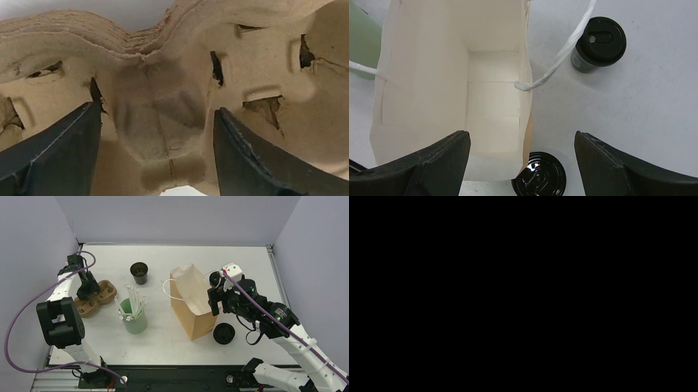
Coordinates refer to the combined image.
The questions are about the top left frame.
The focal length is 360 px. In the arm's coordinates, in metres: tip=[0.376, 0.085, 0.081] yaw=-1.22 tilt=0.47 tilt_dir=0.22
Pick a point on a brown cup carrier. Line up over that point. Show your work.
Brown cup carrier: pixel (321, 58)
Spot straight below the gripper: (155, 112)
Error right in the picture: about 0.082 m
Error up in the picture: about 0.012 m
Picture right, in the arm's axes = (cos(yaw), sin(yaw)) = (cos(-1.22), sin(-1.22)) = (0.344, -0.939)
Picture up, in the arm's axes = (-sin(yaw), cos(yaw)) = (0.939, 0.344)
Move = error right * picture right + error up * picture up = 0.082 * (0.344, -0.939) + 0.012 * (0.939, 0.344) = (0.039, -0.073) m
Target = tip + move = (0.376, 0.085) + (0.039, -0.073) = (0.415, 0.012) m
Length of the move = sqrt(0.039^2 + (-0.073)^2) = 0.083 m
Lined up to begin with (within 0.02 m)? 0.083 >= 0.02, so no
